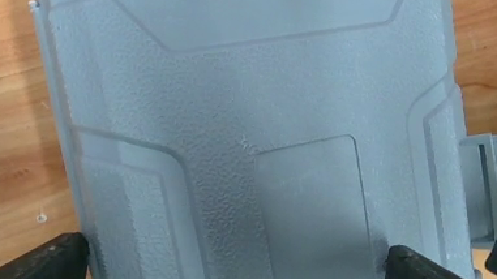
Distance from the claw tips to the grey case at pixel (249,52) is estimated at 6 centimetres.
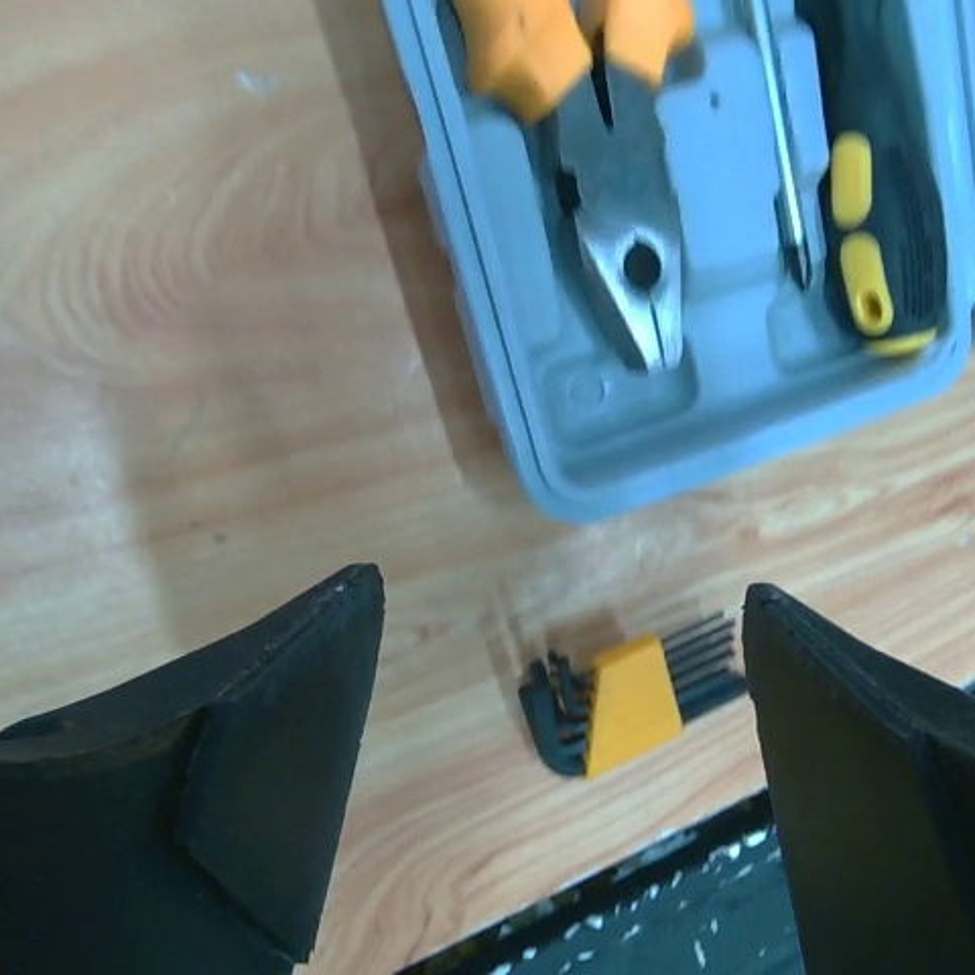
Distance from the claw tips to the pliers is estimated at 10 centimetres.
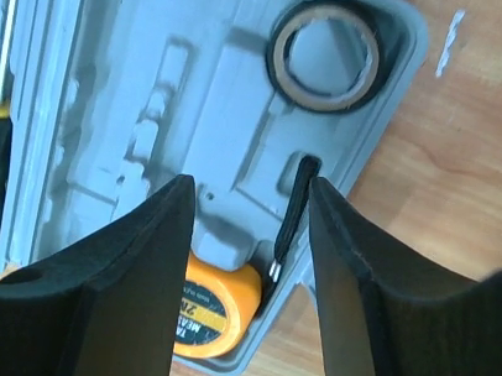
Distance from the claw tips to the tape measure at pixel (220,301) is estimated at 9 centimetres.
